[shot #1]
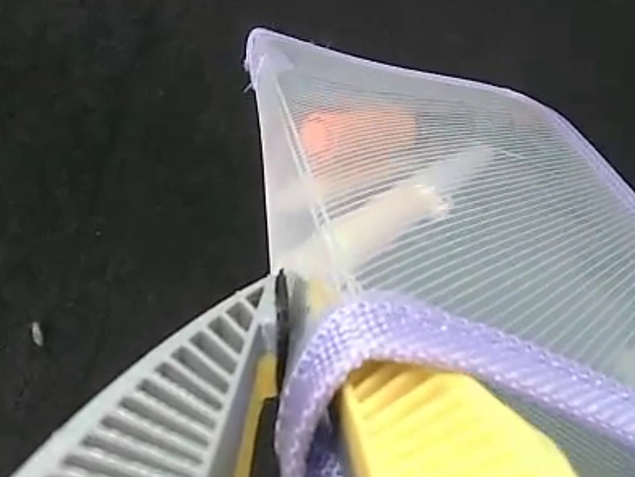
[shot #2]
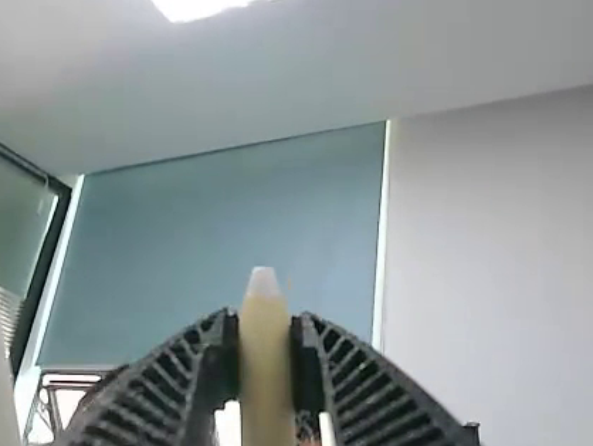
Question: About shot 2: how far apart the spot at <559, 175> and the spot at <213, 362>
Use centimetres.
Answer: 260.4 cm

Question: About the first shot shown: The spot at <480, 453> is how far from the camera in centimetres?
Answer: 9.5 cm

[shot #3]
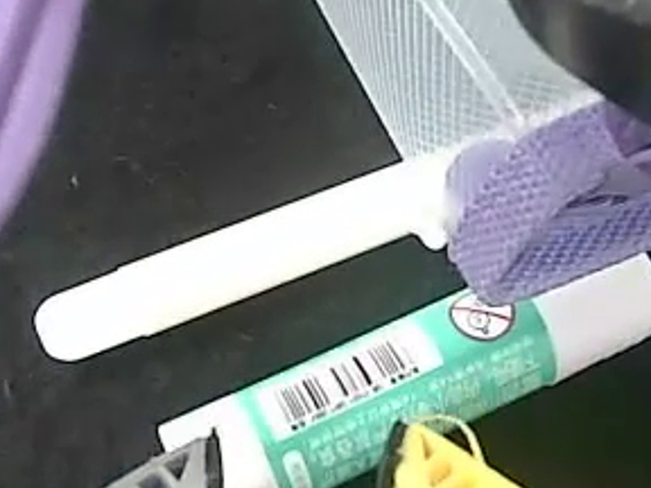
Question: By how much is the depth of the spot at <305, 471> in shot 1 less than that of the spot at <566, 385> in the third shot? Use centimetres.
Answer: 6.9 cm

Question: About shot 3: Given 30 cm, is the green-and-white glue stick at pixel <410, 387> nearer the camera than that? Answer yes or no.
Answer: yes

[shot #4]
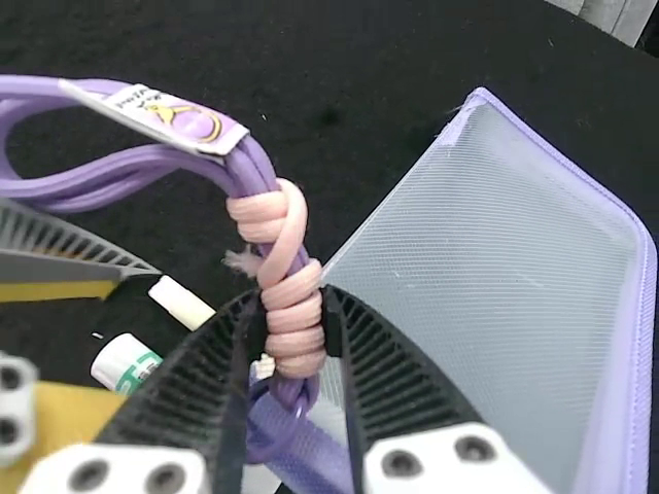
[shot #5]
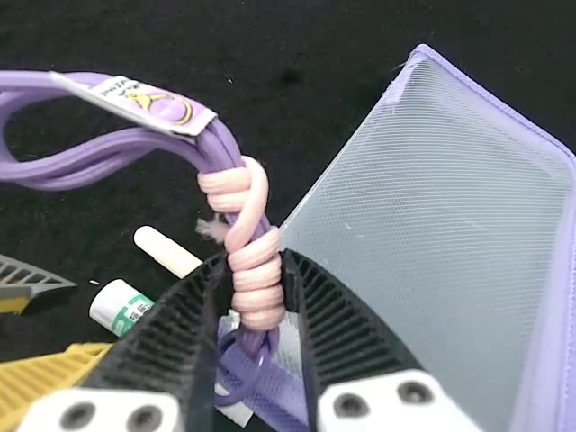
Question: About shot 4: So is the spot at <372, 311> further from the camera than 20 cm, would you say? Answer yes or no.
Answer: no

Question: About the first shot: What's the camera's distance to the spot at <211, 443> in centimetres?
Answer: 9.8 cm

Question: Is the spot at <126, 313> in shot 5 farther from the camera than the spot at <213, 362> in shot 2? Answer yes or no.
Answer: yes

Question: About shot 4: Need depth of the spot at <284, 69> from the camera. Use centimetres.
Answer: 28.3 cm

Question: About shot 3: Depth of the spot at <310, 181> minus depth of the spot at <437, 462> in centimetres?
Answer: 9.6 cm

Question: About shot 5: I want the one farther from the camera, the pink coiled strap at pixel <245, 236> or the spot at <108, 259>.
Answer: the spot at <108, 259>

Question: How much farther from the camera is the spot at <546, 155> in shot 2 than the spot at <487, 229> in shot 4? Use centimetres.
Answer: 229.5 cm

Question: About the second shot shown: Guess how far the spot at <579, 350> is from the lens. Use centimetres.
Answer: 220.6 cm

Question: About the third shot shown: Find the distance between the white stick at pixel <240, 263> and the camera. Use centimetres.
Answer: 19.1 cm

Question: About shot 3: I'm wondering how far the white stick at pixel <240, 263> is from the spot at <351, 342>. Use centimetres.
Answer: 2.5 cm

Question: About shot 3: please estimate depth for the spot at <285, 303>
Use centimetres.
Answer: 20.4 cm

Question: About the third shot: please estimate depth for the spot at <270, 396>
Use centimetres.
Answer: 18.2 cm

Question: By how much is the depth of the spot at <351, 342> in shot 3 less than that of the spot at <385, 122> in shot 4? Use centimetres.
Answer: 8.8 cm

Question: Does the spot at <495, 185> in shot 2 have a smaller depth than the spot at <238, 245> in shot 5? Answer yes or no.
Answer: no

